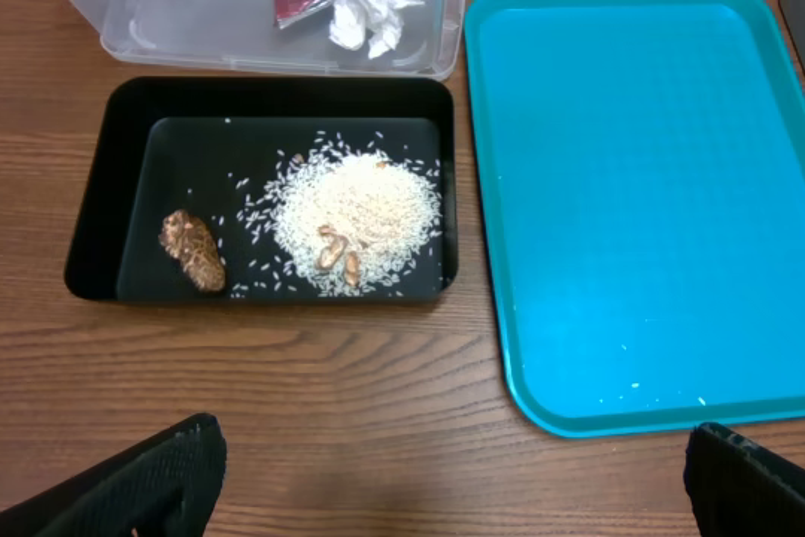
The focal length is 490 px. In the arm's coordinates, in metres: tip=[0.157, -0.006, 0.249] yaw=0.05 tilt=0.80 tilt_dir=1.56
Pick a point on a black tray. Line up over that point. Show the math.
Black tray: at (193, 129)
Where the gripper would land: (432, 443)
Offset right in the image ≈ -0.212 m
Offset up in the image ≈ 0.249 m
Image right, in the arm's axes = (cos(yaw), sin(yaw)) = (cos(0.05), sin(0.05)) = (0.999, 0.050)
Image up, in the arm's axes = (-sin(yaw), cos(yaw)) = (-0.050, 0.999)
Move = offset right * image right + offset up * image up = -0.212 * (0.999, 0.050) + 0.249 * (-0.050, 0.999) = (-0.224, 0.238) m
Goal = tip + move = (0.157, -0.006) + (-0.224, 0.238) = (-0.067, 0.232) m
Distance to move = sqrt((-0.224)^2 + 0.238^2) = 0.327 m
Lined up before the move (within 0.02 m)? 0.327 >= 0.02, so no
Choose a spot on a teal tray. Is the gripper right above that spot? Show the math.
Teal tray: at (692, 313)
Where the gripper would land: (432, 443)
Offset right in the image ≈ 0.202 m
Offset up in the image ≈ 0.098 m
Image right, in the arm's axes = (cos(yaw), sin(yaw)) = (cos(0.05), sin(0.05)) = (0.999, 0.050)
Image up, in the arm's axes = (-sin(yaw), cos(yaw)) = (-0.050, 0.999)
Move = offset right * image right + offset up * image up = 0.202 * (0.999, 0.050) + 0.098 * (-0.050, 0.999) = (0.197, 0.108) m
Goal = tip + move = (0.157, -0.006) + (0.197, 0.108) = (0.354, 0.102) m
Distance to move = sqrt(0.197^2 + 0.108^2) = 0.225 m
Lined up (within 0.02 m)? 0.225 >= 0.02, so no
